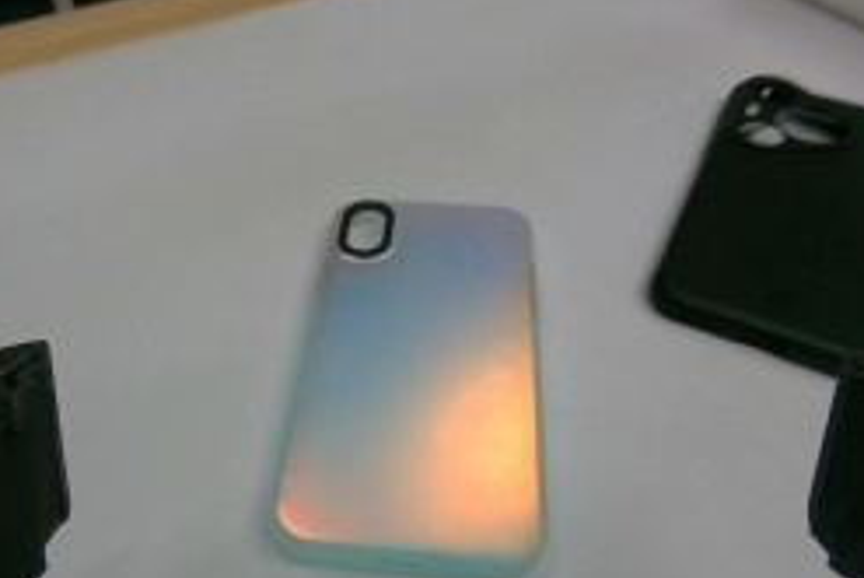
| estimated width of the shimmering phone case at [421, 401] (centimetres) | 7.7 |
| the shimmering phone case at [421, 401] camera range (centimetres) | 23.6 |
